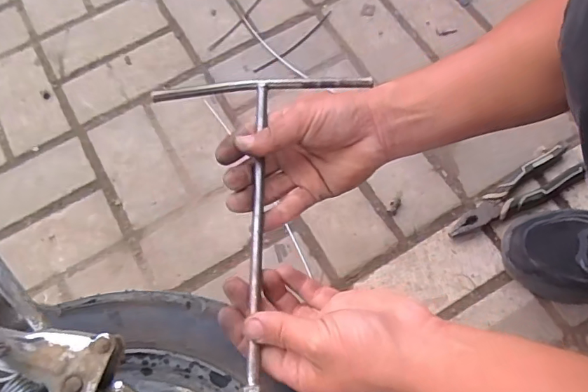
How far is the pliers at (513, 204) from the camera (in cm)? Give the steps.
Opposite edges: (453, 238), (581, 160)
Actual span across the line of sight ≈ 19.1 cm
Span in the image = √((581 - 453)² + (238 - 160)²) = 150 px
Focal length ≈ 470 px
Depth = focal length × actual span / span in the image = 470 × 19.1 / 150 = 59.8 cm
